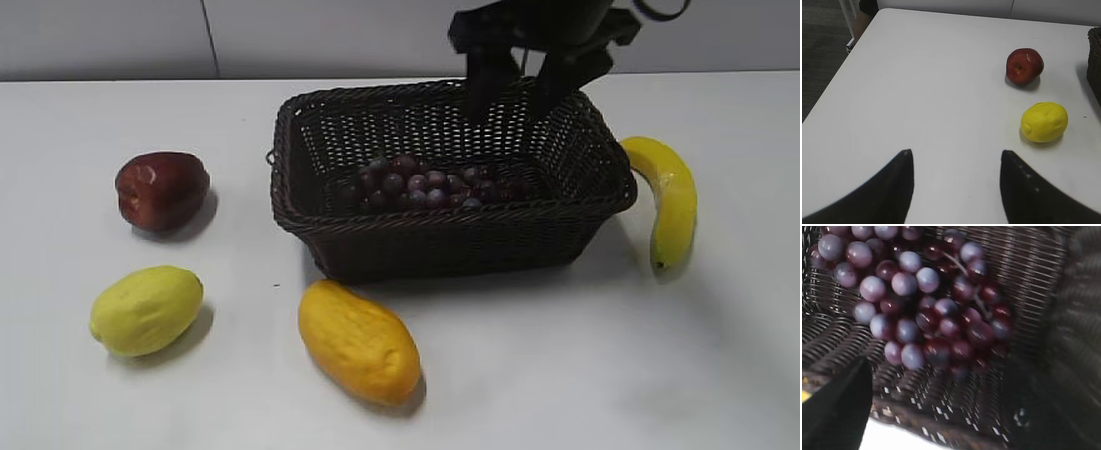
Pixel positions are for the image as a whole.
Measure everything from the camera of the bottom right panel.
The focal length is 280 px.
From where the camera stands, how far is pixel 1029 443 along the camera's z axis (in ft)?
0.31

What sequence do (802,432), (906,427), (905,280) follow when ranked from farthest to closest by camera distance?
(905,280), (906,427), (802,432)

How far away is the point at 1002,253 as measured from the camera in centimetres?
23.9

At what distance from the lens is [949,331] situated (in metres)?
0.23

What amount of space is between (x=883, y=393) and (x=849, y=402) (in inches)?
4.25

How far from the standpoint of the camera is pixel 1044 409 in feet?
0.27

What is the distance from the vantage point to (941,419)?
0.18 m

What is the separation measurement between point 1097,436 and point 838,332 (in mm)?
245

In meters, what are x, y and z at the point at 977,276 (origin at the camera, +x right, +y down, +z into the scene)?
(0.022, -0.052, 0.233)

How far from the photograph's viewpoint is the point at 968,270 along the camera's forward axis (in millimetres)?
236

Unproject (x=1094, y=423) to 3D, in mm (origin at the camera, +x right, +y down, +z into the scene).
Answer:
(36, 21, 74)

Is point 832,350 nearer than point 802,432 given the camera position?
No

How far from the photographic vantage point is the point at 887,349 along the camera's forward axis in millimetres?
238

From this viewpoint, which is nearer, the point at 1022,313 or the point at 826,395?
the point at 826,395

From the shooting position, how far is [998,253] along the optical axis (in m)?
0.24

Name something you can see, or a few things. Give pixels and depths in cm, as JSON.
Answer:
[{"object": "grape", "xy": [927, 320], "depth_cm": 23.2}, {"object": "basket", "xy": [945, 426], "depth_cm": 17.7}]

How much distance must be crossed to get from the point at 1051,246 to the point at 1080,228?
26 millimetres
